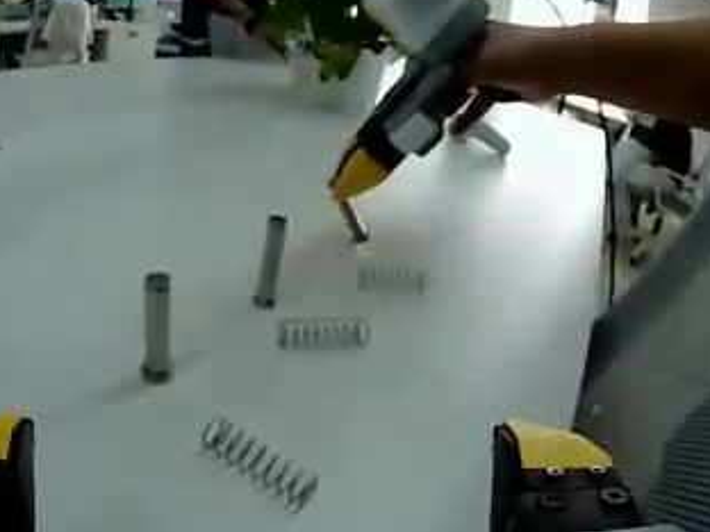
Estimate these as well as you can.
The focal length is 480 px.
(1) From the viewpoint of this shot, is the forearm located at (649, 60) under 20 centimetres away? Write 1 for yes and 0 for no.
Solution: 0
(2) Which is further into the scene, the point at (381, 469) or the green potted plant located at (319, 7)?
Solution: The green potted plant located at (319, 7).
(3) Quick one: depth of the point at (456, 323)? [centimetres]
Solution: 32.5 centimetres.
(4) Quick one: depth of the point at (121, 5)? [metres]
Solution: 3.185 metres.
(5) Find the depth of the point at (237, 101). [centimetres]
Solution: 84.1 centimetres.
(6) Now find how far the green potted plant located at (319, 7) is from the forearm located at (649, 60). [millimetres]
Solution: 656 millimetres.
